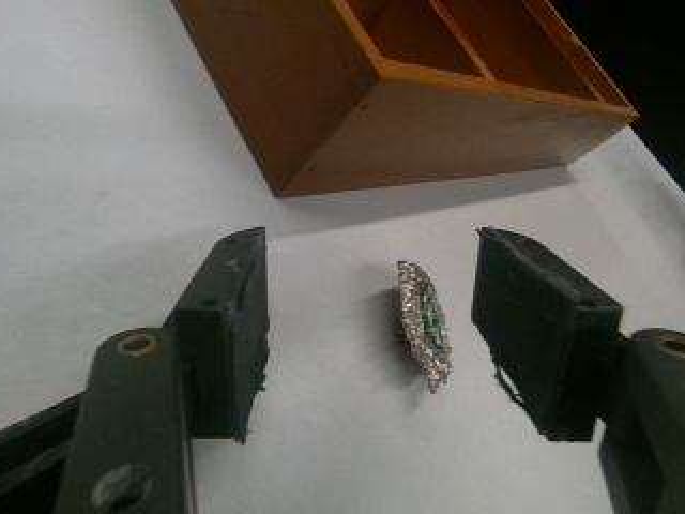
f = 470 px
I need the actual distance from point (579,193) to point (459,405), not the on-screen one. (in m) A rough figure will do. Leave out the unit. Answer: 0.23
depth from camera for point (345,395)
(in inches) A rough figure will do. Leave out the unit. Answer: 5
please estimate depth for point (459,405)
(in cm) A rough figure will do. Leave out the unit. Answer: 14
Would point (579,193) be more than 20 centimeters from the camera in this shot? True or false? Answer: True
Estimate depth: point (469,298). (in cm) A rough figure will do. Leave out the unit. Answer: 18
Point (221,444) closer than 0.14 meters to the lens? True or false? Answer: True
